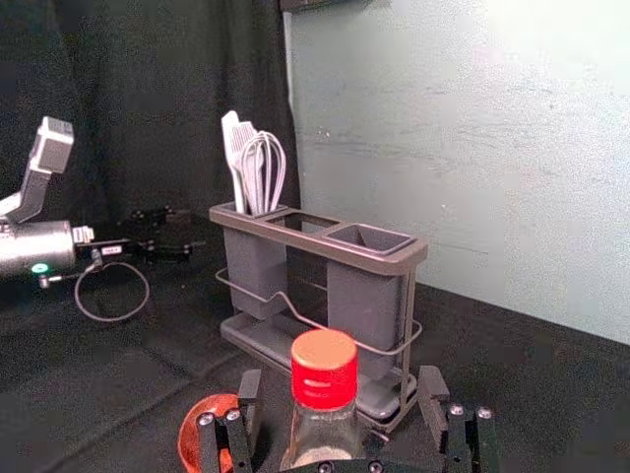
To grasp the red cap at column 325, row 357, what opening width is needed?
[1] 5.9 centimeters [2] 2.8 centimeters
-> [2] 2.8 centimeters
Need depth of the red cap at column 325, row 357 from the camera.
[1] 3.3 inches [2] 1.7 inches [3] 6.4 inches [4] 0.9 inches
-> [3] 6.4 inches
